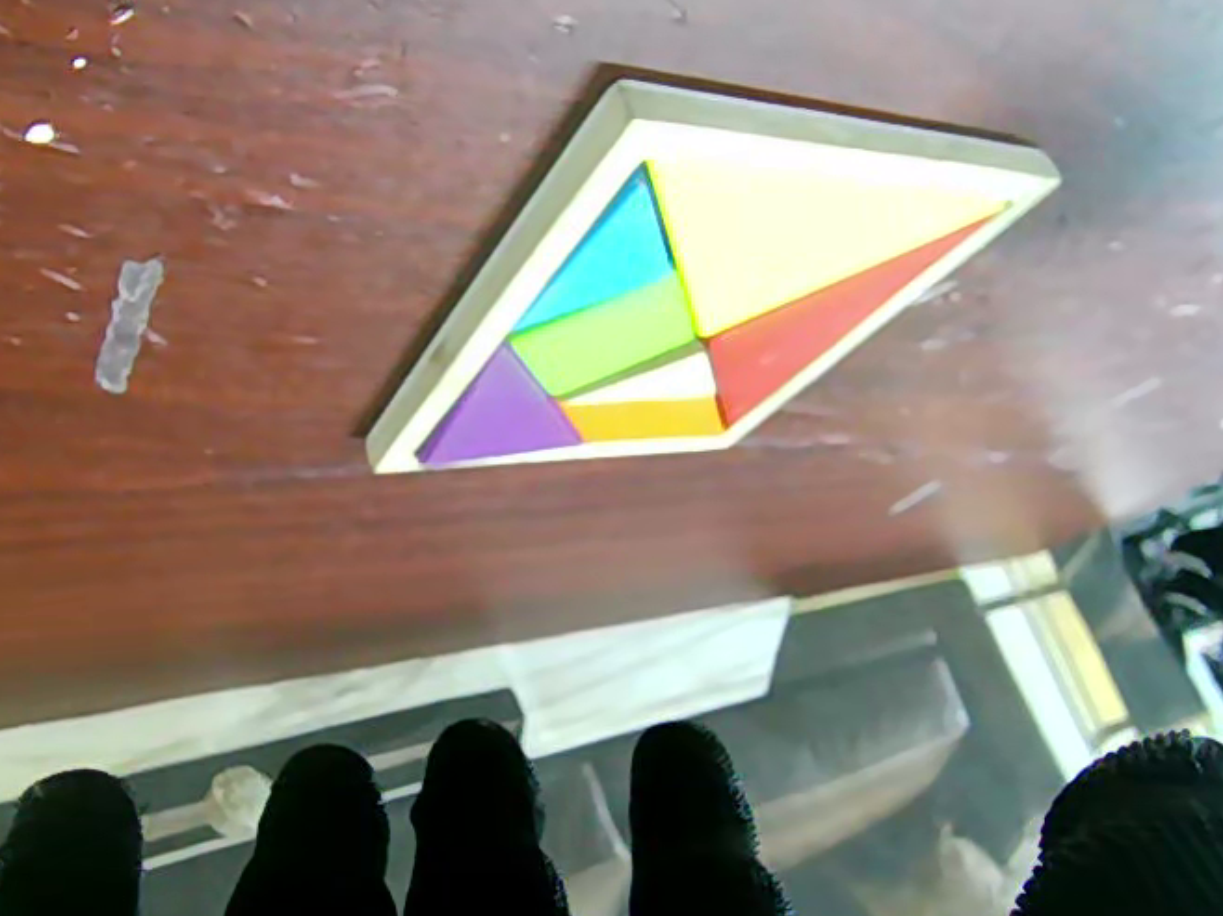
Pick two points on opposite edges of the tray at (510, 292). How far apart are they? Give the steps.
Physical size ~ 18.1 cm
Edges: (402, 472), (860, 111)
Size in pixels = sqrt((860 - 402)**2 + (472 - 111)**2) = 583 px
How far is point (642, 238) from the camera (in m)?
0.267
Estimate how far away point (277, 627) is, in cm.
51.5
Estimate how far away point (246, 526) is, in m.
0.382
